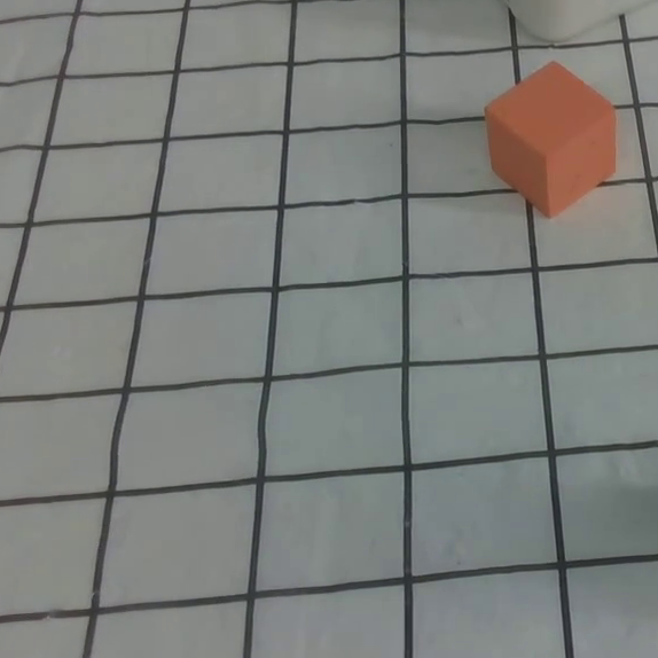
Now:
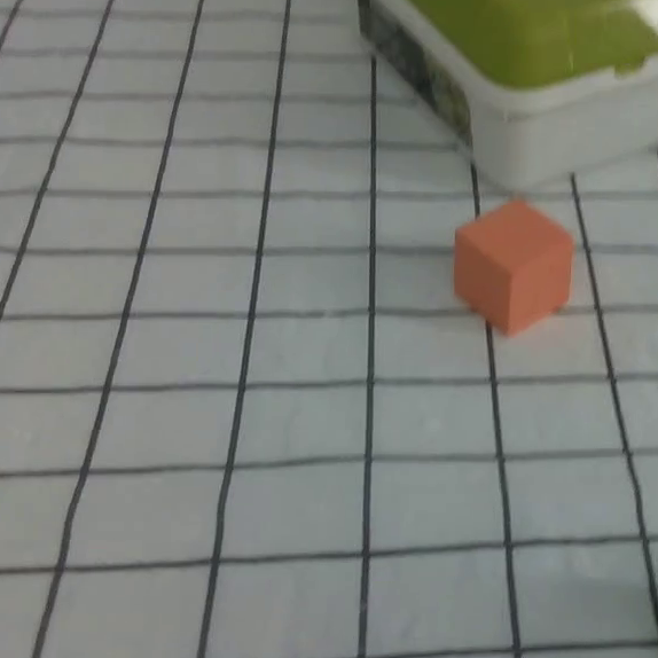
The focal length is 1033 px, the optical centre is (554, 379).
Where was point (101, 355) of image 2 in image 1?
[133, 261]
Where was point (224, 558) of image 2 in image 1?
[268, 477]
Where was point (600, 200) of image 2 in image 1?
[653, 42]
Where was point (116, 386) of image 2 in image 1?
[150, 295]
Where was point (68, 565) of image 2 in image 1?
[118, 489]
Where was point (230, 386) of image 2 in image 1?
[264, 289]
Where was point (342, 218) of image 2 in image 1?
[370, 85]
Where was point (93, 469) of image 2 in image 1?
[134, 387]
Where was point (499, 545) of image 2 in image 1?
[542, 453]
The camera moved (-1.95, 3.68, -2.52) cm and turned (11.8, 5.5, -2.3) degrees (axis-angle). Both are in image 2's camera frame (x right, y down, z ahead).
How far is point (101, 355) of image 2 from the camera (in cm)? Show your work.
Match in image 1: (133, 261)
Lens distortion: small
Without the rotation = (133, 261) rotated by (-11.8, -5.5, 2.3) degrees = (15, 455)
Parallax in y = 455 - 355 = 100 px
Pixels from centre = 455 - 379 = 76 px
Depth = (focal length · move down - pixels from centre · move ahead) / parallax = (1033 · 3.68 - 76 · (-2.52)) / 100 = (3801.44 - (-191.52)) / 100 = 3992.96 / 100 = 39.9 cm
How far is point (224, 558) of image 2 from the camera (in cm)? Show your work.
Match in image 1: (268, 477)
Lens distortion: small
Without the rotation = (268, 477) rotated by (-11.8, -5.5, 2.3) degrees = (135, 692)
Parallax in y = 692 - 558 = 134 px
Pixels from centre = 692 - 379 = 313 px
Depth = (focal length · move down - pixels from centre · move ahead) / parallax = (1033 · 3.68 - 313 · (-2.52)) / 134 = (3801.44 - (-788.76)) / 134 = 4590.2 / 134 = 34.3 cm
